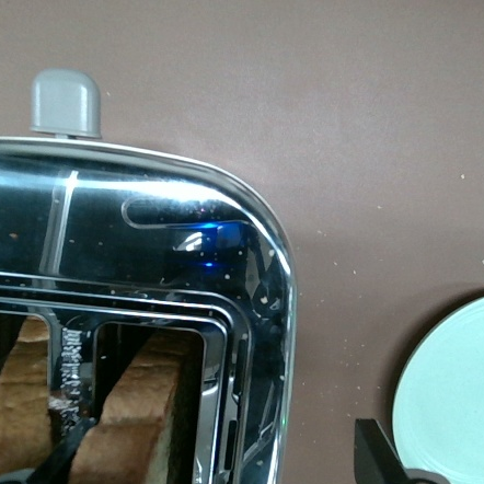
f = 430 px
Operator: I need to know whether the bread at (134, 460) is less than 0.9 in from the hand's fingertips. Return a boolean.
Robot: false
